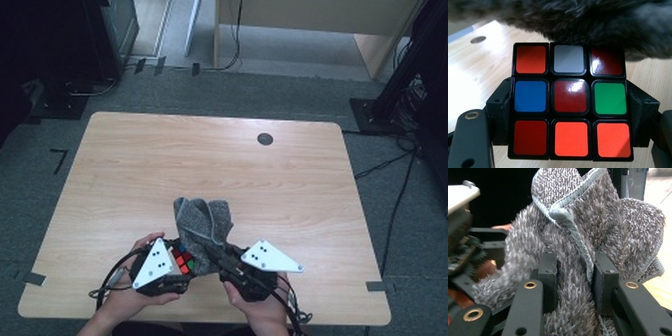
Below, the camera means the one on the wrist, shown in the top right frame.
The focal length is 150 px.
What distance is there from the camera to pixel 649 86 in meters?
0.251

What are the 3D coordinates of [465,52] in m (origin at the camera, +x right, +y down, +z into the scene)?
(-0.257, -0.085, 0.394)

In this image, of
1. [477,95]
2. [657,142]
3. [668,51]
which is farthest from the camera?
[477,95]

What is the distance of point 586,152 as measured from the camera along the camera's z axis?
0.241ft

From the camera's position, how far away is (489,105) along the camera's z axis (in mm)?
68

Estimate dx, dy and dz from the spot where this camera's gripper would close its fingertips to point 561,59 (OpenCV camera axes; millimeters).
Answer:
(0, -21, -29)

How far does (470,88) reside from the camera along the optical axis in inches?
11.01

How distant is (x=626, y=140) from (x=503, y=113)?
0.197 feet

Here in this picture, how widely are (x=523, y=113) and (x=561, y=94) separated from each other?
0.072 ft

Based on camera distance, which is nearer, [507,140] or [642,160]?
[507,140]

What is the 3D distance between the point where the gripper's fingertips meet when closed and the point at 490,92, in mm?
201

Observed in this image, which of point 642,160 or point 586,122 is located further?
point 642,160

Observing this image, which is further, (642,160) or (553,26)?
(642,160)

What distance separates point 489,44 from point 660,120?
1.454 feet

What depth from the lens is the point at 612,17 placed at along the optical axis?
3.53 inches

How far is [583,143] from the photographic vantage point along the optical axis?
74mm

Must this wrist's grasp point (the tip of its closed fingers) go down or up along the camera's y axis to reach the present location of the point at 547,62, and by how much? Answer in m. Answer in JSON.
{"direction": "up", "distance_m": 0.019}

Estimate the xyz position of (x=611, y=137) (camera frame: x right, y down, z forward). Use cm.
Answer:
(2.5, 2.6, 7.5)

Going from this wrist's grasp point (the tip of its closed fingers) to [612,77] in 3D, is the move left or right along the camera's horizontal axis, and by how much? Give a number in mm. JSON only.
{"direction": "right", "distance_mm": 27}

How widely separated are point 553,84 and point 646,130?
5.1 cm

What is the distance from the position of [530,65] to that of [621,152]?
0.063 m

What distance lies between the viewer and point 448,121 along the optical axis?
22.5 cm

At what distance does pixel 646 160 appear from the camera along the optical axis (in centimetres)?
16.8

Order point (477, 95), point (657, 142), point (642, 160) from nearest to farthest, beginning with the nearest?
point (657, 142) < point (642, 160) < point (477, 95)

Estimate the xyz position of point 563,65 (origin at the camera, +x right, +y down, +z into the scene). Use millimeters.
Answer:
(2, -10, 84)

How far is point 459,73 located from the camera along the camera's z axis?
1.057ft

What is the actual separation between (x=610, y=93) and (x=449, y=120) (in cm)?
25.3
